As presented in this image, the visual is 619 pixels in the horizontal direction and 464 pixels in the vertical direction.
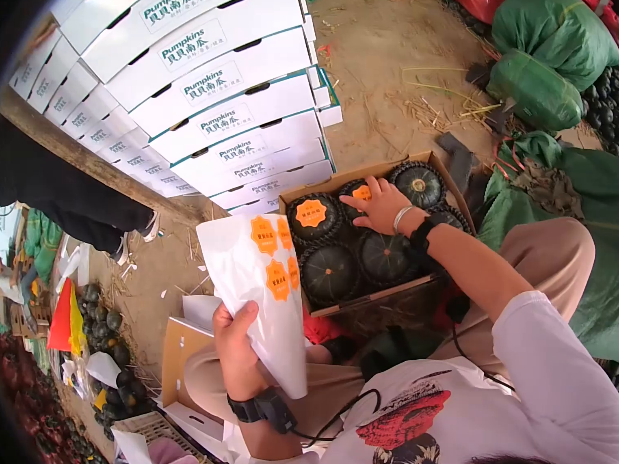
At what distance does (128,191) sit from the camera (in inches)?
20.21

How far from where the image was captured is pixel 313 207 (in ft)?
1.656

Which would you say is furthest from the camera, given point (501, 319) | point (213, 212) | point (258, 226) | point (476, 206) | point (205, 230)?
point (213, 212)

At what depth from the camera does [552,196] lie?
554 millimetres

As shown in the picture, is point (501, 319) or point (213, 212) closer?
point (501, 319)

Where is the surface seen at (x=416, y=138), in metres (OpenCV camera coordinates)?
(0.369, -0.341, 0.788)

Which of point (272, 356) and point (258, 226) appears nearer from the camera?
point (272, 356)

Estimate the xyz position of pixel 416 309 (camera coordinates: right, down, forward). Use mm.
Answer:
(285, 212, 610)

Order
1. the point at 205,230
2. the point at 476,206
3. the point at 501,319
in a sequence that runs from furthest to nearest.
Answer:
the point at 476,206, the point at 205,230, the point at 501,319

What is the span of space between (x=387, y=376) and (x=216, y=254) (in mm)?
320

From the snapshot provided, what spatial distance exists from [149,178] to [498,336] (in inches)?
41.11

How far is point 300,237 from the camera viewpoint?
1.663 ft

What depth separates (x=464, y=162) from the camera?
27.01 inches

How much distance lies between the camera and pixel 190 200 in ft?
3.051

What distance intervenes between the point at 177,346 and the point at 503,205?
1.193 meters

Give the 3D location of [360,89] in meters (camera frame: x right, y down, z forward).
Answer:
(0.186, -0.595, 0.901)

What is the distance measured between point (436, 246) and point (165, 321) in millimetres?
969

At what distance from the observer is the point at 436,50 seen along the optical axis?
0.932 m

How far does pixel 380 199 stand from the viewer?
456 millimetres

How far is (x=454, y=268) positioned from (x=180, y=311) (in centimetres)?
90.5

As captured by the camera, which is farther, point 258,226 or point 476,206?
point 476,206

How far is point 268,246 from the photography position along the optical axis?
354 mm

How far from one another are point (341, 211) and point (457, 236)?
25.0 cm
